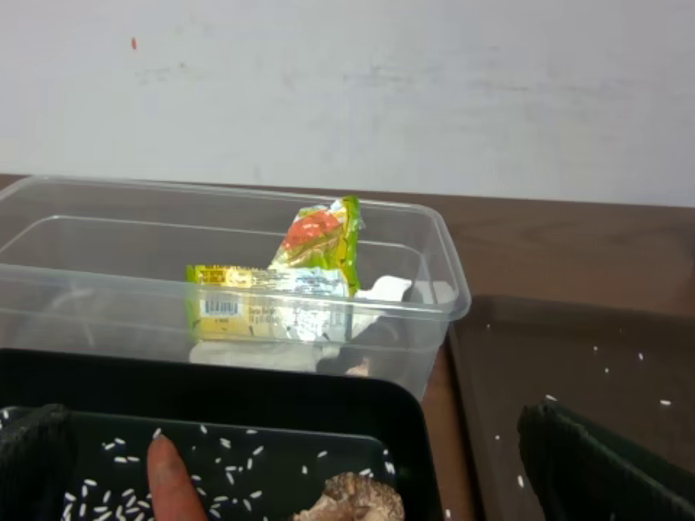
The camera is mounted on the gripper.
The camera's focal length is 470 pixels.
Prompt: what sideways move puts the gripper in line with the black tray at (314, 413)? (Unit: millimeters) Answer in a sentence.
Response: Lining my fingers up with the black tray at (314, 413) takes a sideways move of 7mm right.

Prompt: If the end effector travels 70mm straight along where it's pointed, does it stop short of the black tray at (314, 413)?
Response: Yes

